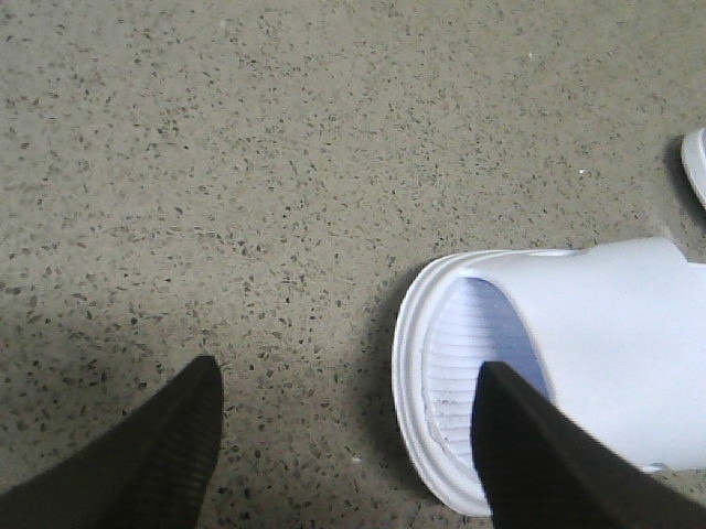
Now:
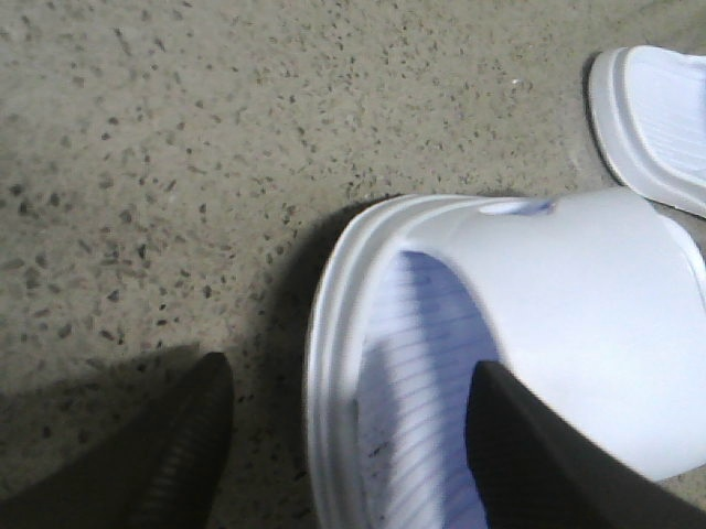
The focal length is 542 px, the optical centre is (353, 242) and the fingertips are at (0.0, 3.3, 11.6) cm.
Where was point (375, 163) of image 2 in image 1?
[455, 231]
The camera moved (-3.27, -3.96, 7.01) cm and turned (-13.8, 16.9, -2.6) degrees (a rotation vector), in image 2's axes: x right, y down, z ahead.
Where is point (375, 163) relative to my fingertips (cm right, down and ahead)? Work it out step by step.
Match in image 1: (455, 231)
Lens distortion: small
With the camera's turn undone = (455, 231) rotated by (13.8, -16.9, 2.6) degrees = (297, 98)
Parallax in x = 297 - 375 = -78 px
Pixels from centre = 297 - 353 = -56 px
Depth = (focal length · move right - pixels from centre · move ahead) / parallax = (542 · (-3.27) - (-56) · 7.01) / (-78) = (-1772.34 - (-392.56)) / (-78) = -1379.78 / (-78) = 17.7 cm
Right of the camera = (x - centre x) · depth / focal length = (375 - 353) · 17.7 / 542 = 0.7 cm
Down from the camera = (y - centre y) · depth / focal length = (163 - 242) · 17.7 / 542 = -2.6 cm
Offset = (right, down, depth) - fingertips = (0.7, -2.6, 17.7) - (0.0, 3.3, 11.6) = (0.7, -5.9, 6.1) cm
Between the fingers? no
